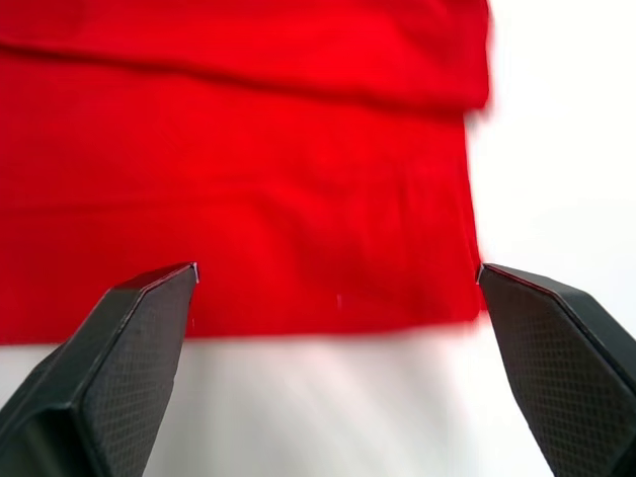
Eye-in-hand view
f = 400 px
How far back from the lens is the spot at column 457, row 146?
Approximately 16.3 cm.
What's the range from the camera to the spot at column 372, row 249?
Approximately 14.3 cm.
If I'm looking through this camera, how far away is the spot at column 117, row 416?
Approximately 6.0 cm.
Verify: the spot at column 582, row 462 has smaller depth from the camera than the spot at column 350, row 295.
Yes.
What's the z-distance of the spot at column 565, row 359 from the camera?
Approximately 6.8 cm.
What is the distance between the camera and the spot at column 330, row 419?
Approximately 12.9 cm.
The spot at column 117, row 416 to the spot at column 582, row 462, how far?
Approximately 7.5 cm.
